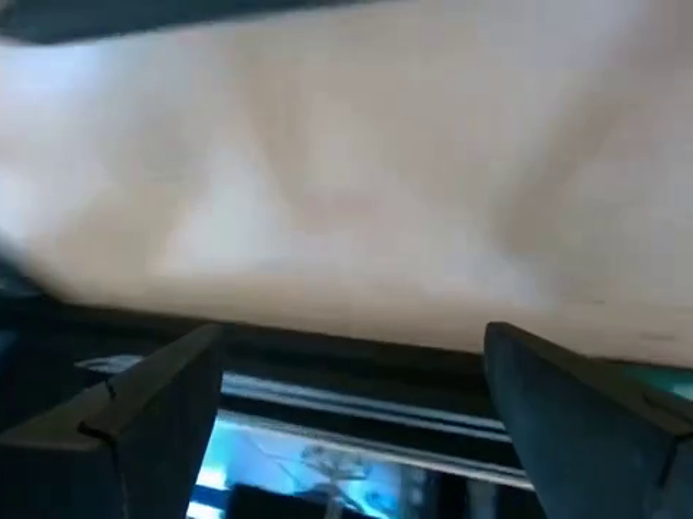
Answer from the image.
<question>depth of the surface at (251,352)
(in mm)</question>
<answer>164 millimeters</answer>
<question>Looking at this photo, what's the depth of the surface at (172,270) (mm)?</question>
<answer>152 millimeters</answer>
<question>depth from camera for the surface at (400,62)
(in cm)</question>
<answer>7.5 centimeters</answer>
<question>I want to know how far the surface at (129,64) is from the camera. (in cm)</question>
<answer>8.5 centimeters</answer>
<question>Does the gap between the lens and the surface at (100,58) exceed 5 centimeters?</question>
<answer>Yes</answer>
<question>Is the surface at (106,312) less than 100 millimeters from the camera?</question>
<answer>No</answer>
